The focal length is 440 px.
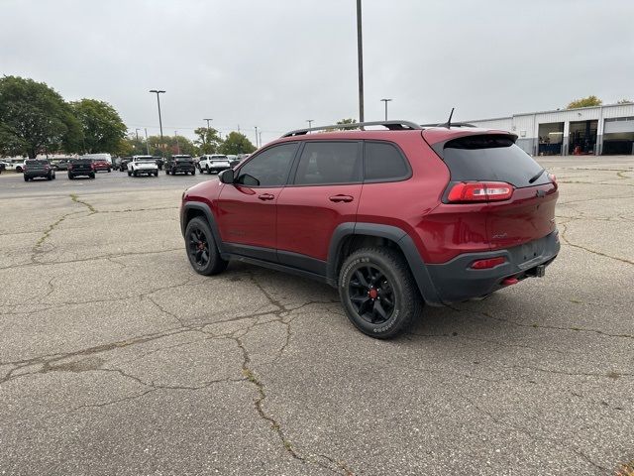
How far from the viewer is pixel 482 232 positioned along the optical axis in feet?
10.2

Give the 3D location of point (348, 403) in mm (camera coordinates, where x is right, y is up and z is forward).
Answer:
(194, -1026, 2754)

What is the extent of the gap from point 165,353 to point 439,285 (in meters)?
2.17

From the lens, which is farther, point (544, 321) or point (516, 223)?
point (544, 321)

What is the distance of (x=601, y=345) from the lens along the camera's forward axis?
11.2 ft

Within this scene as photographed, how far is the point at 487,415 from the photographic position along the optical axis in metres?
2.60

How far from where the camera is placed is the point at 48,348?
3.61 m

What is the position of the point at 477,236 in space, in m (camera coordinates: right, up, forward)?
(1.13, 0.01, 3.12)

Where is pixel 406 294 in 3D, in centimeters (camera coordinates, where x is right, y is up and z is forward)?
(68, -43, 337)

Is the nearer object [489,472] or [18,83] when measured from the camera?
[489,472]

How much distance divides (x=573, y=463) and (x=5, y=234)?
1019 centimetres

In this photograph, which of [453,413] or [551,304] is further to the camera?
[551,304]

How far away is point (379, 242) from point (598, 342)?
6.12 feet

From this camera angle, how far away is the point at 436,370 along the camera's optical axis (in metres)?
3.13

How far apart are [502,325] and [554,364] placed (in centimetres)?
72

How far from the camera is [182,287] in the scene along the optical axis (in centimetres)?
521

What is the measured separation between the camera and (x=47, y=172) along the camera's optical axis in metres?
30.9

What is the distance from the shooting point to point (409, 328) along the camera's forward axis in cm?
373

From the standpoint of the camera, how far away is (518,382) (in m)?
2.94

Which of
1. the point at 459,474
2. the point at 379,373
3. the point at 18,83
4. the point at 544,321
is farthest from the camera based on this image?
the point at 18,83

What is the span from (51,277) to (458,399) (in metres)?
5.25

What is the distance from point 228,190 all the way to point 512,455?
3.84 m

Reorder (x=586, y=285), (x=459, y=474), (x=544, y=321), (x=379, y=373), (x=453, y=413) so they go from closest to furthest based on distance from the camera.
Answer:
(x=459, y=474) < (x=453, y=413) < (x=379, y=373) < (x=544, y=321) < (x=586, y=285)
